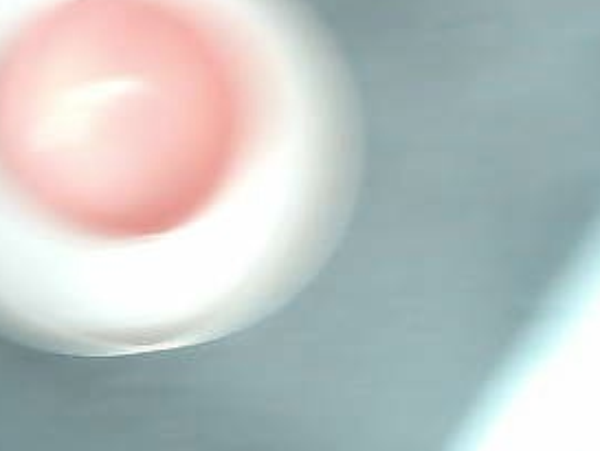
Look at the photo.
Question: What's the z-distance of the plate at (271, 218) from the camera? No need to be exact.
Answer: About 19 in.

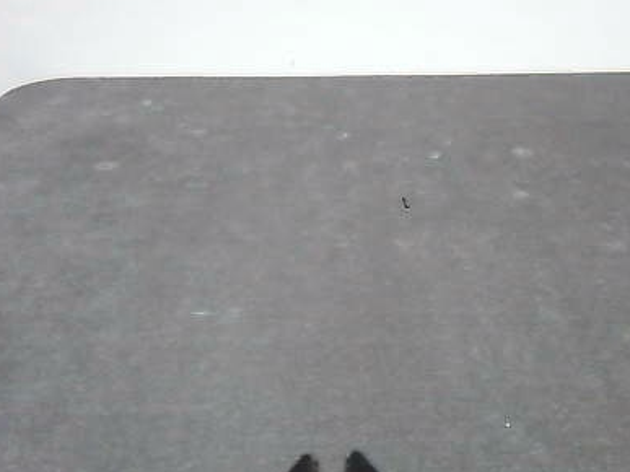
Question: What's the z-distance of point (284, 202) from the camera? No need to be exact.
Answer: About 19 in.

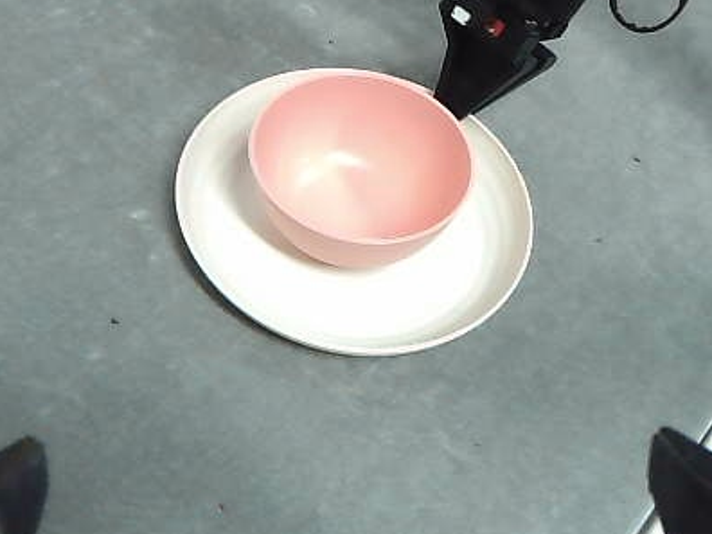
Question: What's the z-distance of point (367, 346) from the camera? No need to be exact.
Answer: About 16 in.

